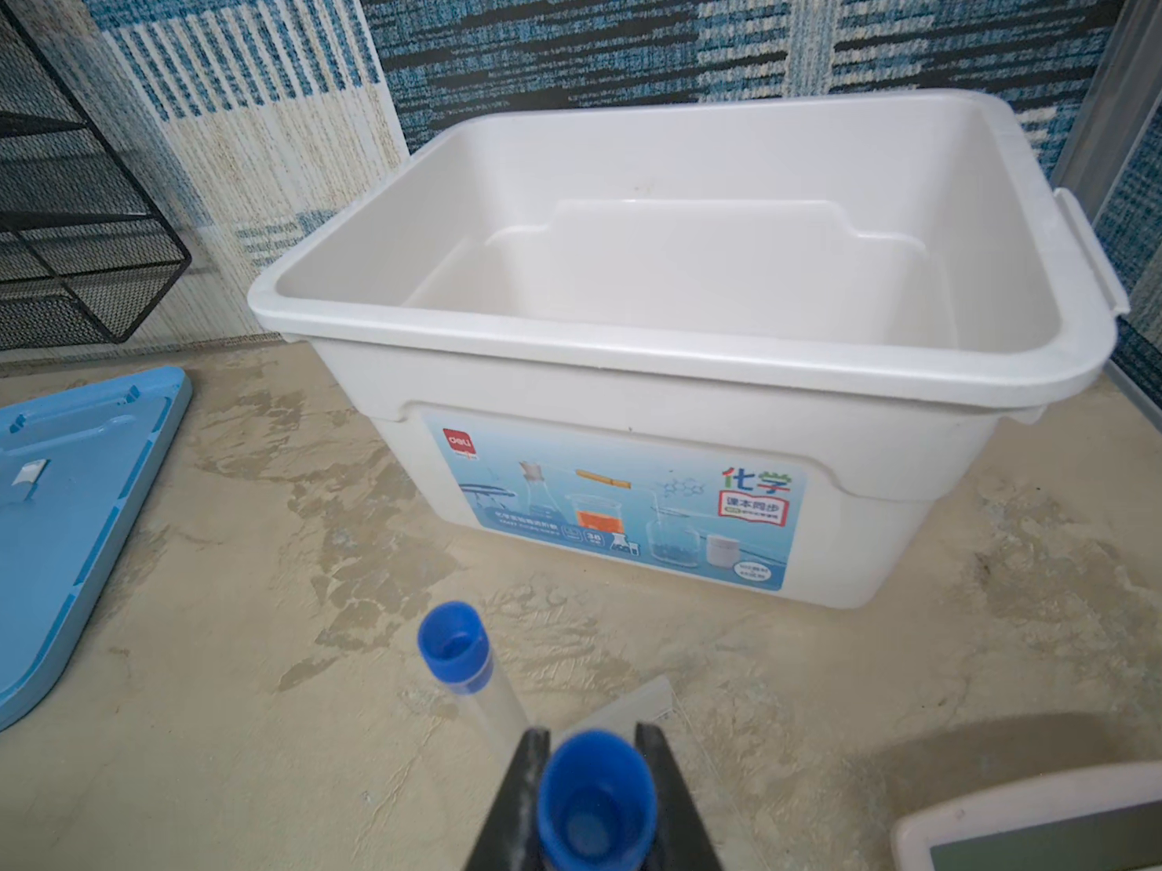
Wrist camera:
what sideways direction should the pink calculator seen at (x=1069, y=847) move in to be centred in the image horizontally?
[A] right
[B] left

B

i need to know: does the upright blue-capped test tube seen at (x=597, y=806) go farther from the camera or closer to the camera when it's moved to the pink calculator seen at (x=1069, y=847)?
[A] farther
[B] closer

A

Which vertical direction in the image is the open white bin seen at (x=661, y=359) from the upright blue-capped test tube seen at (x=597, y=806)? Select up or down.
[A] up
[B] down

A

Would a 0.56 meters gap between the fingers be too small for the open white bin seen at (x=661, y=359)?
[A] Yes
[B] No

B

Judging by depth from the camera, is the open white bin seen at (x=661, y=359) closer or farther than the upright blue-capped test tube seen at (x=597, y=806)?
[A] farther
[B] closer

A

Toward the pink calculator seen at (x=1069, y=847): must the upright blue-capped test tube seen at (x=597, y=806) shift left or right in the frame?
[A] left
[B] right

B

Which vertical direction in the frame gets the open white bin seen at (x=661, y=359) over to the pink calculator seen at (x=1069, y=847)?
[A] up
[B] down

B

